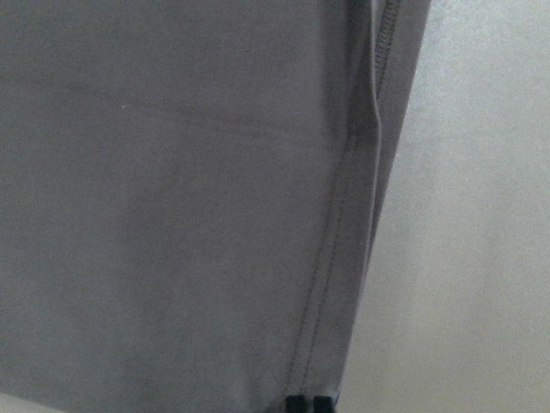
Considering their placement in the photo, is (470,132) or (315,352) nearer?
(315,352)

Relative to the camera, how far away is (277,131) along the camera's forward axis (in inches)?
7.36

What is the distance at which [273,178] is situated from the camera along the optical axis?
0.608 feet

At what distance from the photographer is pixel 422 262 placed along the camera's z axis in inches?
7.45

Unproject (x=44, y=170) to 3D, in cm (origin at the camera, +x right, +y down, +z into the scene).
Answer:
(-10.6, -1.6, 18.1)

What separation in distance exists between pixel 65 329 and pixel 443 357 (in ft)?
0.56

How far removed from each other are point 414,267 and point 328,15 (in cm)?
12.8

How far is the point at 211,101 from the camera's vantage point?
185 mm

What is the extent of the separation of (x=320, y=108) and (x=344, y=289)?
0.276 feet

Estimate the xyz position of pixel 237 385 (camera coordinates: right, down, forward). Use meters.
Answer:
(-0.017, 0.079, 0.174)

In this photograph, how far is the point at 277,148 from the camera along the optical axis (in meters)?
0.19

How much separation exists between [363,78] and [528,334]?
14.6cm

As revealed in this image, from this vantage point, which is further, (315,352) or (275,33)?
(275,33)

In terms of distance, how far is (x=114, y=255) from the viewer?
0.18 m

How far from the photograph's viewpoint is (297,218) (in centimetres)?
18.4

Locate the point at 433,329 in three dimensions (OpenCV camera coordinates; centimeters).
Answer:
(7.4, 5.8, 18.7)

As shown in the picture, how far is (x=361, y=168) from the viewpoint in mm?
187

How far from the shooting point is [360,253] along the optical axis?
17.9 cm

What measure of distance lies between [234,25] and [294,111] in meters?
0.05

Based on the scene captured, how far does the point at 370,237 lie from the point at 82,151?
138mm
